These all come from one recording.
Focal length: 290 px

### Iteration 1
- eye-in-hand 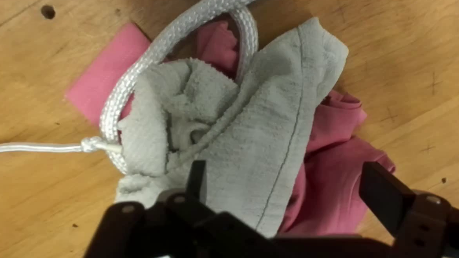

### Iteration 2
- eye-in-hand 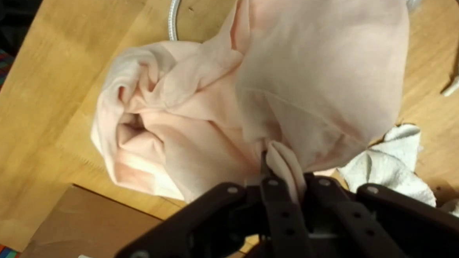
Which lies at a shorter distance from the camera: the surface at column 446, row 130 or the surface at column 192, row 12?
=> The surface at column 192, row 12.
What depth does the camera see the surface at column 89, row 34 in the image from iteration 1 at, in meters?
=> 0.217 metres.
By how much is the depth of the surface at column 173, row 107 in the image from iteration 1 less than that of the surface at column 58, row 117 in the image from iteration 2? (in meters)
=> 0.122 metres.
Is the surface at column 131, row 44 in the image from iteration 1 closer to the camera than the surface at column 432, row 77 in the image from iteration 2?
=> Yes.
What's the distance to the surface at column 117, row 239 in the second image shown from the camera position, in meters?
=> 0.322 metres.
